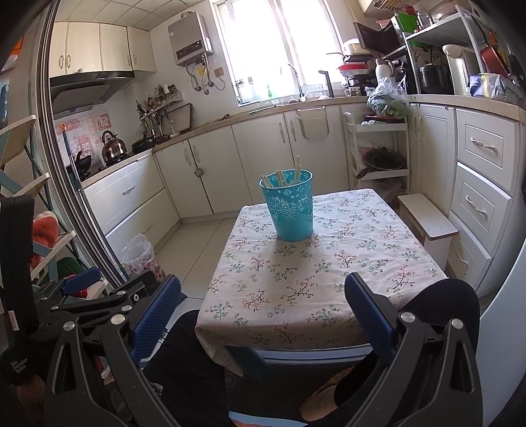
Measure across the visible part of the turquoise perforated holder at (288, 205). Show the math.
Actual span ≈ 10.9 cm
Edges: (268, 208), (312, 204)
Span in pixels = sqrt((312 - 268)^2 + (208 - 204)^2) = 44 px
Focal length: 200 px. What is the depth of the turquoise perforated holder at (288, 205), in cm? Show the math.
Distance from the camera = focal length * actual span / span in pixels = 200 * 10.9 / 44 = 49.5 cm
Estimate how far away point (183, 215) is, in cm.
175.9
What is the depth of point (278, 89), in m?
1.560
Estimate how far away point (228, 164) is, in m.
1.436
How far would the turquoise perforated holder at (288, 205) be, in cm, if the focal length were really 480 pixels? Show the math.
Distance from the camera = focal length * actual span / span in pixels = 480 * 10.9 / 44 = 118.9 cm
